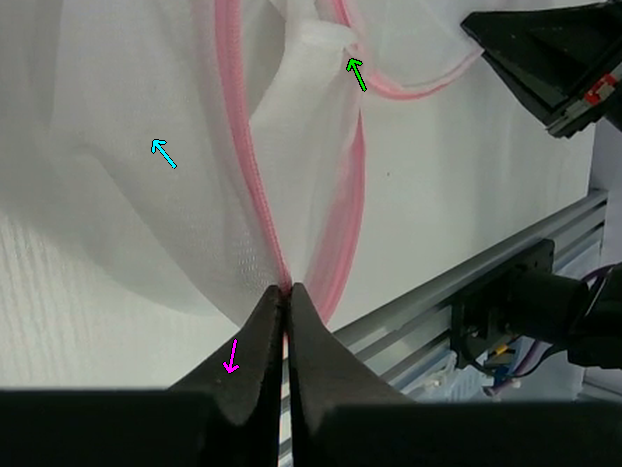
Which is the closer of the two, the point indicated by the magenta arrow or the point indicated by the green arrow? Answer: the point indicated by the magenta arrow
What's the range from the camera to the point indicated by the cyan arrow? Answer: around 0.220 m
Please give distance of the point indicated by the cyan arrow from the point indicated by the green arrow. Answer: around 0.131 m
